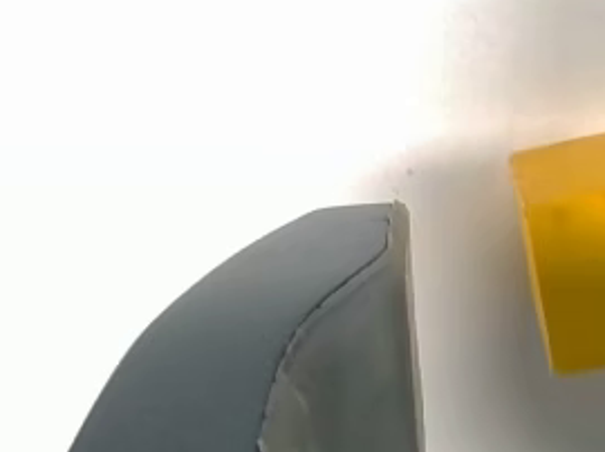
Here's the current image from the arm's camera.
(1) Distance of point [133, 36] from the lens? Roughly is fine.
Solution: 8 inches
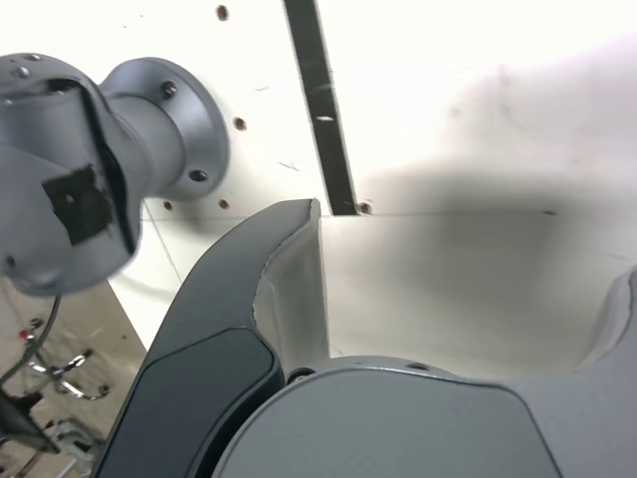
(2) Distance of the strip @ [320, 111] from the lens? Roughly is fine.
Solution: 10 inches
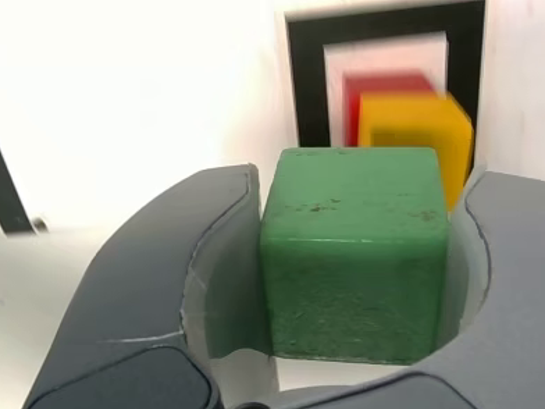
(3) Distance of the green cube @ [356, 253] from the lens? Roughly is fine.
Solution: 4 inches
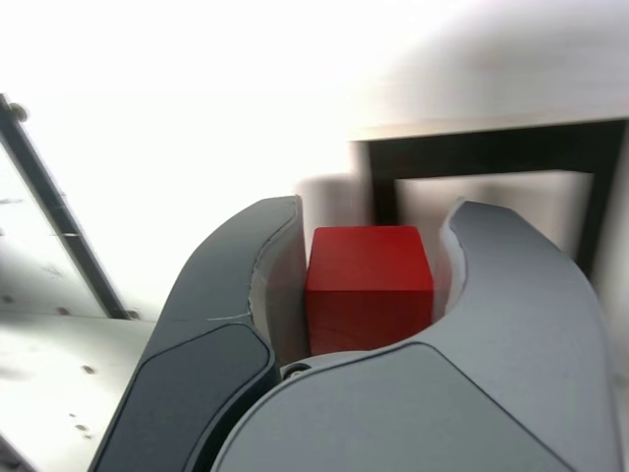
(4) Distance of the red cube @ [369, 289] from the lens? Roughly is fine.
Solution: 4 inches
